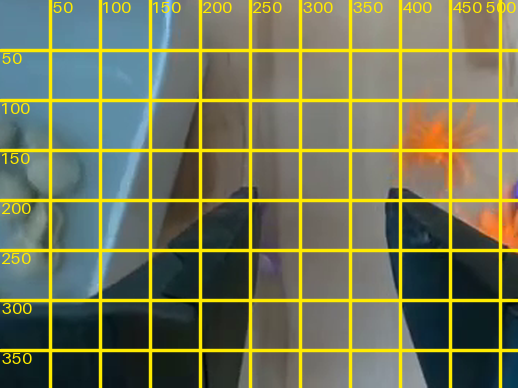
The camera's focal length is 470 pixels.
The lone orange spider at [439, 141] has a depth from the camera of 162 millimetres.
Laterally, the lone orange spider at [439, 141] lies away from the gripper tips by 43 millimetres right.
